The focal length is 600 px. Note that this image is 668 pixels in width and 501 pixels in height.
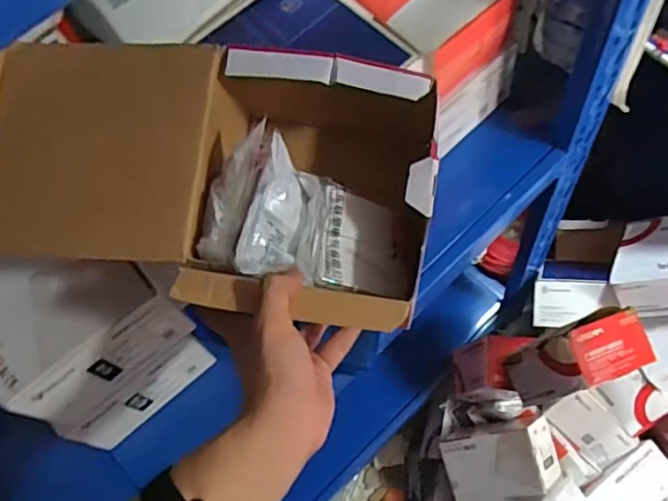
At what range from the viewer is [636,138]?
120.6cm

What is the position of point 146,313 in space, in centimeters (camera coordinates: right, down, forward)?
(-16.8, 6.1, 57.6)

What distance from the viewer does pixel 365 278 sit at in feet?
1.635

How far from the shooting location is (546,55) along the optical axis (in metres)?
0.823

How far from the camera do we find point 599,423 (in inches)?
44.31

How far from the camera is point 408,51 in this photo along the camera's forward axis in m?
0.649

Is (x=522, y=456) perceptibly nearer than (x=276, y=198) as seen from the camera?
No

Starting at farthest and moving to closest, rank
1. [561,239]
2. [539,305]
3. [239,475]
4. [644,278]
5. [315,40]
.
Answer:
[561,239], [539,305], [644,278], [315,40], [239,475]

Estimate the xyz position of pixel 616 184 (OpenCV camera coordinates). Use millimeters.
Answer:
(619, -144, 1257)

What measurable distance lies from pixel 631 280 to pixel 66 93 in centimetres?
96.0

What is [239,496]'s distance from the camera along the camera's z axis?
377mm

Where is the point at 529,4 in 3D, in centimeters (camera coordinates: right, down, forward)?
(24.9, -30.5, 76.6)

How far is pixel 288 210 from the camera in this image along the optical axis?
0.472 meters

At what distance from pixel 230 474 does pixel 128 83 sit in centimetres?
43.3

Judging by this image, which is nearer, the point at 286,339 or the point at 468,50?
the point at 286,339

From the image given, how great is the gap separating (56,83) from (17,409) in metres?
0.287

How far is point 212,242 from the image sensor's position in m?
0.450

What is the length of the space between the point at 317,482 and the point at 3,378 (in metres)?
0.835

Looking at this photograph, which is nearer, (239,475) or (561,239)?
(239,475)

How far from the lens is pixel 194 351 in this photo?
687 millimetres

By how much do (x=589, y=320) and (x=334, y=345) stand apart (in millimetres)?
653

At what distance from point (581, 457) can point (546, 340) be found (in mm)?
355

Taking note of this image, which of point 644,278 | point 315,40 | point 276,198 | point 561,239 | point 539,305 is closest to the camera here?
point 276,198
